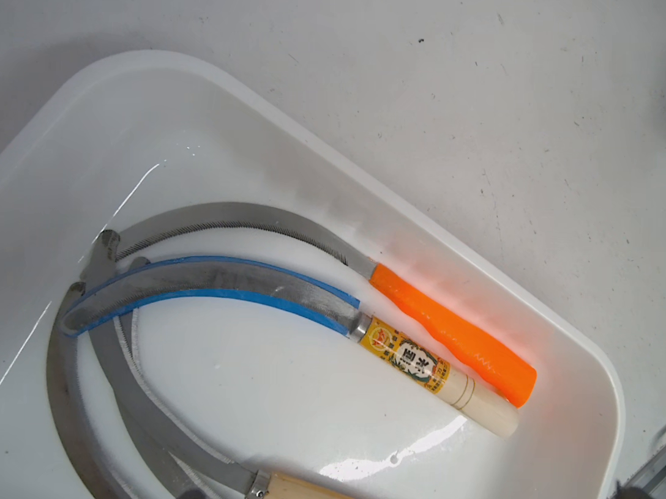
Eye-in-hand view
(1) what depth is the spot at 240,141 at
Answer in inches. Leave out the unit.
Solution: 9.7
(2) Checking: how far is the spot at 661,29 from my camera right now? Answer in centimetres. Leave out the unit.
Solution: 37.2
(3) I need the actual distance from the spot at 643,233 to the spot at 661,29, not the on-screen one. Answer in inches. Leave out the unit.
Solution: 7.7
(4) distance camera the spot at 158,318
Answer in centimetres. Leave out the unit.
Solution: 26.2
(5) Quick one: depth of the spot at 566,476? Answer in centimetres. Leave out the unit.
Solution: 25.1
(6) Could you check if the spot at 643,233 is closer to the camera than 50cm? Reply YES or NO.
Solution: YES
